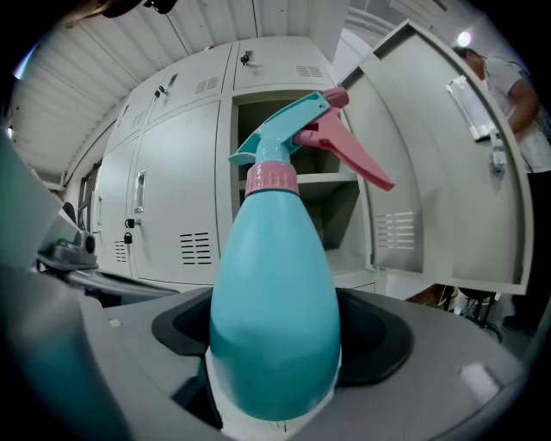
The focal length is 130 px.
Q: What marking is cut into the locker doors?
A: Rows of short vent slots
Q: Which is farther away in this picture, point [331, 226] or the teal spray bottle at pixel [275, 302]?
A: Point [331, 226]
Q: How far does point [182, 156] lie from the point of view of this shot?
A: 0.23 m
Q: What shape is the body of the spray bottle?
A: It is rounded and tapers from a wide lower part to a narrow neck.
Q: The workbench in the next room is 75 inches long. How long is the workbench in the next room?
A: 75 inches
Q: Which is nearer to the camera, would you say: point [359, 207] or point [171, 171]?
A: Point [171, 171]
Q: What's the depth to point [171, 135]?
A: 0.23 m
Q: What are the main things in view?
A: Spray bottle, metal lockers, padlocks, a person, gripper
